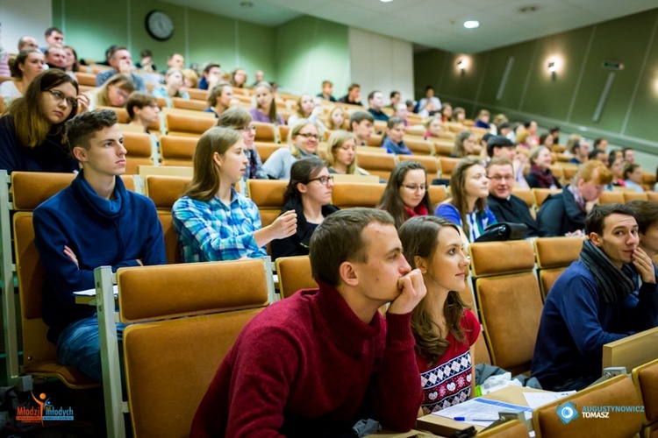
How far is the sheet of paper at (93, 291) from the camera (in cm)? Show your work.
Edges: (73, 293), (118, 293)
Actual size ≈ 11.6 cm
Apparent size = 118 − 73 = 45 px
Focal length ≈ 500 px
Distance from the camera = focal length × actual size / apparent size = 500 × 11.6 / 45 = 128.9 cm
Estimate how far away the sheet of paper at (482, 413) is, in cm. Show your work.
Edges: (433, 413), (532, 409)
Actual size ≈ 21.0 cm
Apparent size = √((532 − 433)² + (413 − 409)²) = 99 px
Distance from the camera = focal length × actual size / apparent size = 500 × 21.0 / 99 = 106.1 cm
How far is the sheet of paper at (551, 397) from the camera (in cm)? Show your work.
Edges: (523, 395), (576, 392)
Actual size ≈ 12.1 cm
Apparent size = √((576 − 523)² + (395 − 392)²) = 53 px
Distance from the camera = focal length × actual size / apparent size = 500 × 12.1 / 53 = 114.2 cm
